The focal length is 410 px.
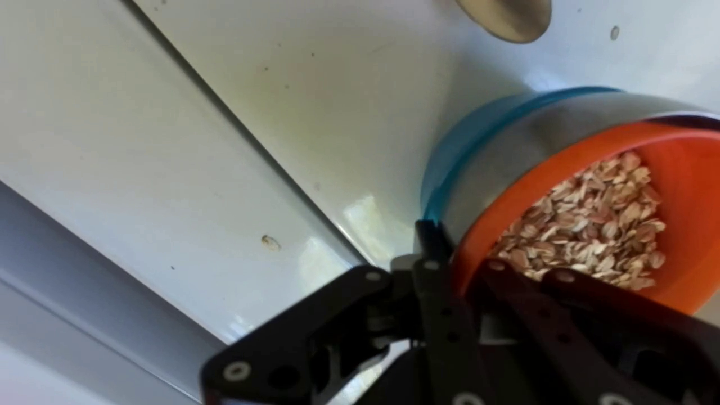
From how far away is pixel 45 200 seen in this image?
17.1 cm

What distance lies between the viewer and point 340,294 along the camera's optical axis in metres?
0.111

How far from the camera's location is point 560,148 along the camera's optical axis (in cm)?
11.6

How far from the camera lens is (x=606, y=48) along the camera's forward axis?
0.678ft

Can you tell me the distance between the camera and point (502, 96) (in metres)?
0.203

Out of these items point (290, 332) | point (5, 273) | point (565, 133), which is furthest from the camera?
point (5, 273)

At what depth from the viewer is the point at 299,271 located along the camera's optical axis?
217mm

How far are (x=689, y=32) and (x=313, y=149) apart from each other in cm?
20.6

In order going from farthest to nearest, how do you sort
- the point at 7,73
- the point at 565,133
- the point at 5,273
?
the point at 5,273
the point at 7,73
the point at 565,133

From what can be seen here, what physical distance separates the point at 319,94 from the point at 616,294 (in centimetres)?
13.3

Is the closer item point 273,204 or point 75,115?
point 75,115

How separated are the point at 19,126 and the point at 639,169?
0.261 meters

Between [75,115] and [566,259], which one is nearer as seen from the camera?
[75,115]

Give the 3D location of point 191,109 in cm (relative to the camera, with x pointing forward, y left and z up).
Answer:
(17.1, 7.1, 3.9)

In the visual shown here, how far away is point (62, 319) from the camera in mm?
225

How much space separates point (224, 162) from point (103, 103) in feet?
0.164

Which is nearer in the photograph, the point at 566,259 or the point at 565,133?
the point at 565,133

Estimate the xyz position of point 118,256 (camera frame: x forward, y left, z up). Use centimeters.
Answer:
(18.8, 11.1, -2.4)

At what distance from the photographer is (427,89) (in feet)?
0.630

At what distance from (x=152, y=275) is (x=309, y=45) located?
0.423 feet

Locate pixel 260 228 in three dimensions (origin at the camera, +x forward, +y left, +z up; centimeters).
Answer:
(20.1, 5.0, -1.2)

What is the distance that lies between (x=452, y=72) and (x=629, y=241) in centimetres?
11.8

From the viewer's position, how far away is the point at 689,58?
0.731ft
